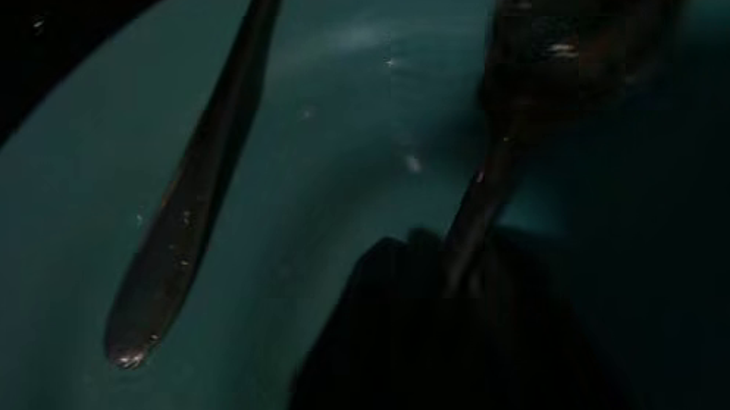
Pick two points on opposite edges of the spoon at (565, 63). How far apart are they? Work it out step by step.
Actual size ≈ 2.6 cm
Edges: (491, 29), (625, 90)
Size in the image = √((625 - 491)² + (90 - 29)²) = 147 px
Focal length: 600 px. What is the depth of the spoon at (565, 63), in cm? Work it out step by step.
Distance = focal length · actual size / size in the image = 600 · 2.6 / 147 = 10.6 cm
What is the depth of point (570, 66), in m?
0.10
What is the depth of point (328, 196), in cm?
12.7
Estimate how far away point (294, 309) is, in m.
0.12
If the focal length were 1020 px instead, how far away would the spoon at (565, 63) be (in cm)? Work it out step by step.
Distance = focal length · actual size / size in the image = 1020 · 2.6 / 147 = 18.0 cm
